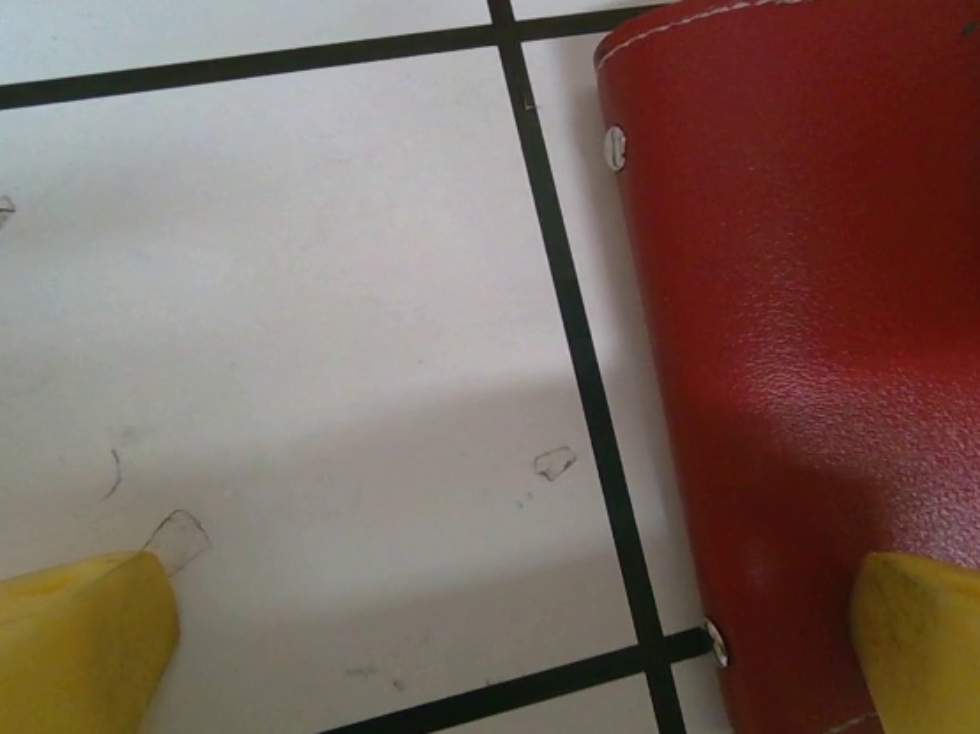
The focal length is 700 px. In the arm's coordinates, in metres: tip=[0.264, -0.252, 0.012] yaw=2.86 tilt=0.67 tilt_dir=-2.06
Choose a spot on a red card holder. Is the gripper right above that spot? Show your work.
Red card holder: pixel (836, 147)
Spot straight below the gripper: (499, 578)
Offset right in the picture ≈ 0.044 m
Offset up in the picture ≈ 0.060 m
Picture right, in the arm's axes = (cos(yaw), sin(yaw)) = (cos(2.86), sin(2.86)) = (-0.961, 0.278)
Picture up, in the arm's axes = (-sin(yaw), cos(yaw)) = (-0.278, -0.961)
Move = offset right × picture right + offset up × picture up = 0.044 × (-0.961, 0.278) + 0.060 × (-0.278, -0.961) = (-0.059, -0.045) m
New position = tip + move = (0.264, -0.252) + (-0.059, -0.045) = (0.205, -0.297) m
Distance to move = √((-0.059)² + (-0.045)²) = 0.074 m
Lined up (within 0.02 m)? 0.074 ≥ 0.02, so no
